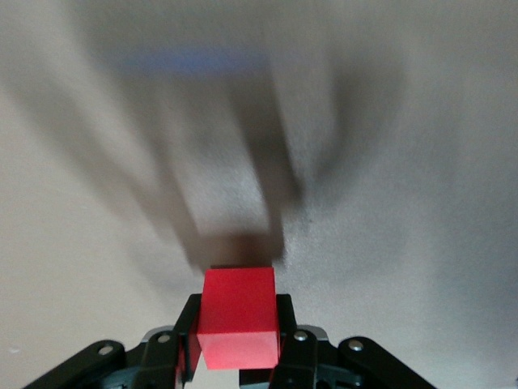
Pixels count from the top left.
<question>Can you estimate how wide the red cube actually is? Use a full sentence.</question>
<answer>The real-world width of the red cube is close to 3.4 cm.</answer>
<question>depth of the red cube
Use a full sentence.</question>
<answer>The image puts the red cube at a depth of 13.3 cm.</answer>
